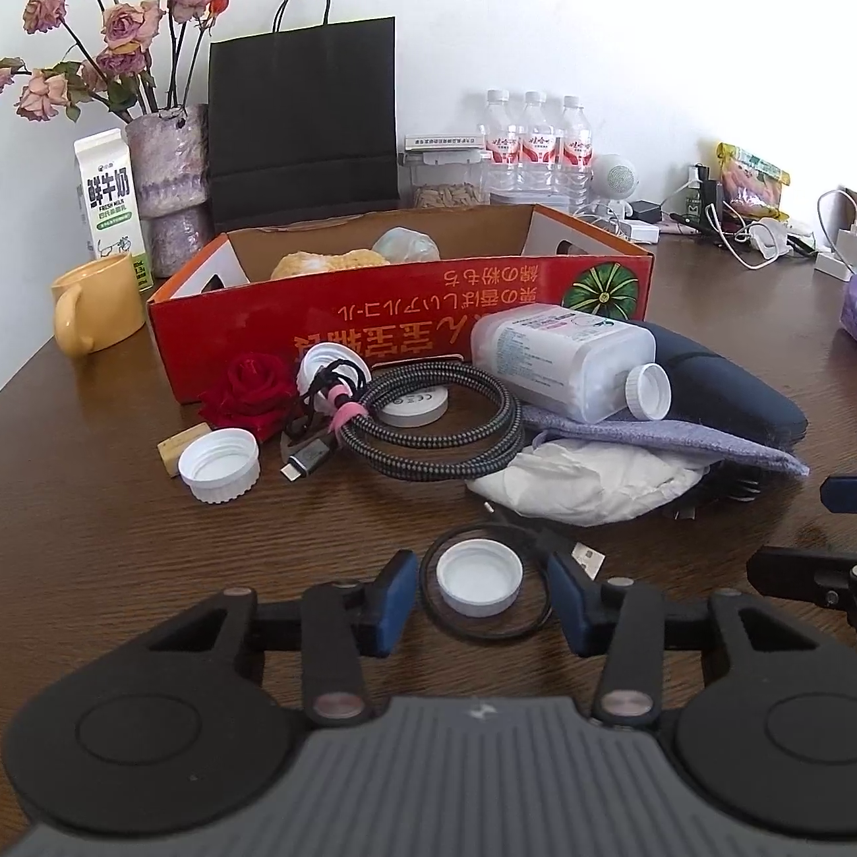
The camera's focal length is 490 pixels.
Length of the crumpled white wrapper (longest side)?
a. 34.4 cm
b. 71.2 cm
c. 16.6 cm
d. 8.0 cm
d
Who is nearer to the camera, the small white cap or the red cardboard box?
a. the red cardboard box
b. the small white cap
b
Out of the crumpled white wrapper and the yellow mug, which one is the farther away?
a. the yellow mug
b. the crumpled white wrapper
a
